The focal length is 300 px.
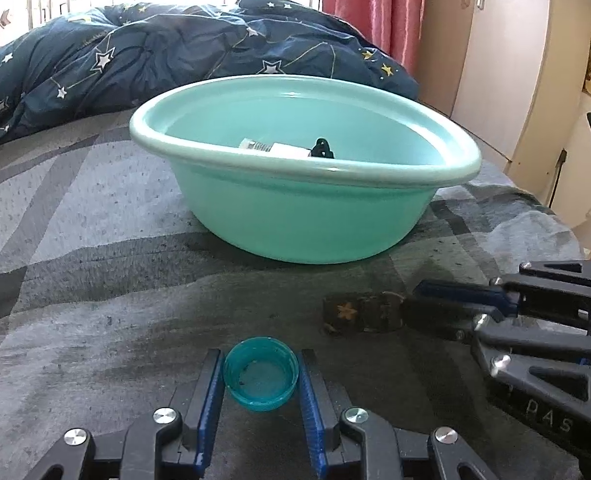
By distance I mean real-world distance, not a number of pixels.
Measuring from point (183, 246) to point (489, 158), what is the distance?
1.169 m

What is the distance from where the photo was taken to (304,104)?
1.077ft

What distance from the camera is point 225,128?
0.298 metres

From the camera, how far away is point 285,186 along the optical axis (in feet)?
0.471

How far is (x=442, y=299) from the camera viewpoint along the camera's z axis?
13.7cm

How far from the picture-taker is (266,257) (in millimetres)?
200

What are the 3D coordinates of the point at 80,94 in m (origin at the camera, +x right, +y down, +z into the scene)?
(-0.398, -0.305, 0.423)

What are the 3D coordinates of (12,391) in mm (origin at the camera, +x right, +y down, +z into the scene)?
(-162, 82, 98)

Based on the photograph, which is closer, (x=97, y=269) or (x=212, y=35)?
(x=97, y=269)

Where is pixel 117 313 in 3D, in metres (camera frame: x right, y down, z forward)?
(-0.108, 0.043, 0.156)

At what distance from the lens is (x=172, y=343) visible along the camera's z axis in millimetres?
147

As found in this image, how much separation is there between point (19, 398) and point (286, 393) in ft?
0.506

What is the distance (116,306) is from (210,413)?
0.396 ft

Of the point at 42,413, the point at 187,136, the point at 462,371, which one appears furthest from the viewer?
the point at 187,136

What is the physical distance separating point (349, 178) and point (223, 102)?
233 mm

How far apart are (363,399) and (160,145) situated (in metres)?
0.165

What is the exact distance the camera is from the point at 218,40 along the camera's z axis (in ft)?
1.571

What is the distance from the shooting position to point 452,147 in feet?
0.705

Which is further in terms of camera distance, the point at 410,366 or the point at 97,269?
the point at 97,269

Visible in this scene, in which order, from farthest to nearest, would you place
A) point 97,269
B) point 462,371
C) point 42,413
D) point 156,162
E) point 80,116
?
point 80,116 > point 156,162 > point 97,269 > point 462,371 > point 42,413

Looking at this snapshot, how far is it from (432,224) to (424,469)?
240 mm

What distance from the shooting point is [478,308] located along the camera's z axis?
0.380ft

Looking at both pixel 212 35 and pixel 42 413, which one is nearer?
pixel 42 413
